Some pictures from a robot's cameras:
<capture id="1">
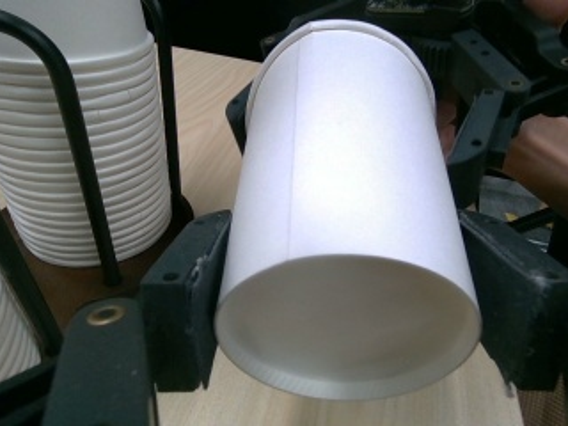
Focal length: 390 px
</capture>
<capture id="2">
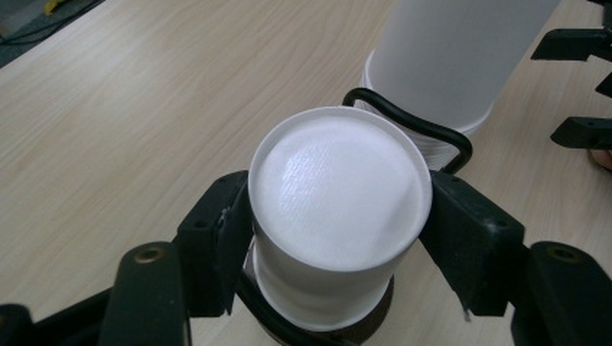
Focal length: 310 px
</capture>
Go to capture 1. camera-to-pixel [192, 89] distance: 41.8 cm
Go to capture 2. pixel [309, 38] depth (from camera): 34.9 cm
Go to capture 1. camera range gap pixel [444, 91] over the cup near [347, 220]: 10.4 cm
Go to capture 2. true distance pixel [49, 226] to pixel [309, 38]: 30.1 cm
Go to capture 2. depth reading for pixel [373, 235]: 8.2 cm
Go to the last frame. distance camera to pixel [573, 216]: 26.4 cm
